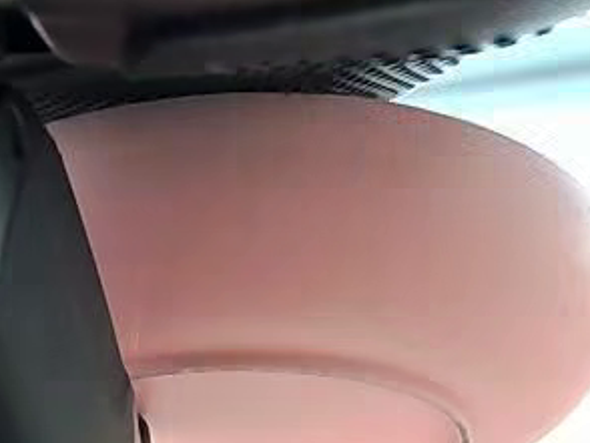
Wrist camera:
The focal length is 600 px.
Operator: Answer this for the image: pixel x=306, y=1 closer to the camera than pixel x=103, y=129?
A: No
B: Yes
Robot: B
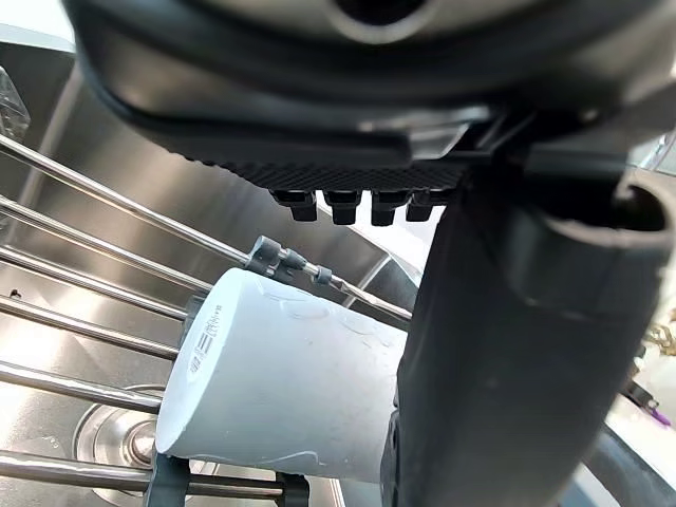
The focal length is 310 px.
Operator: Answer this for the image: pixel x=105, y=447 closer to the camera than pixel x=321, y=354?
A: No
B: Yes
Robot: A
